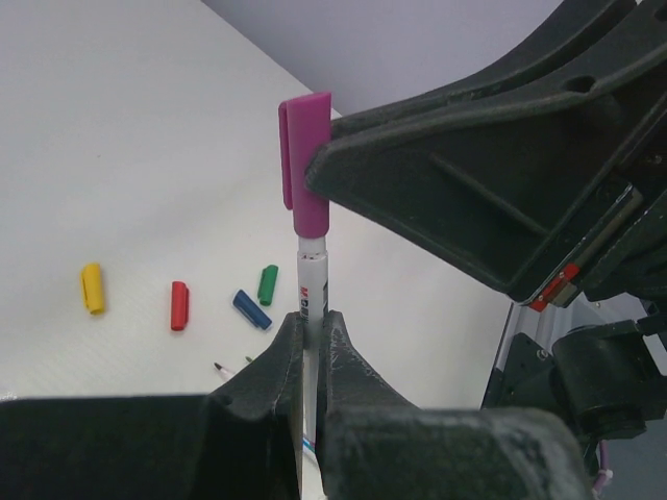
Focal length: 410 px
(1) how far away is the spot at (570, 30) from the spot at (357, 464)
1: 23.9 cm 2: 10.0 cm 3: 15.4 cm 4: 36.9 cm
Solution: 3
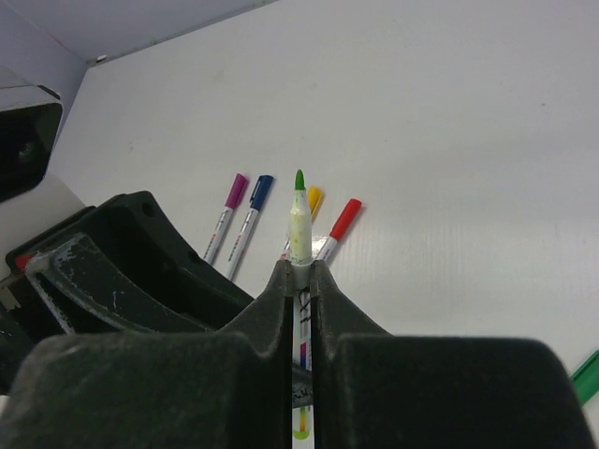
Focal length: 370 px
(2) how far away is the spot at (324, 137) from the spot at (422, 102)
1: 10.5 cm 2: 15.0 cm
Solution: 1
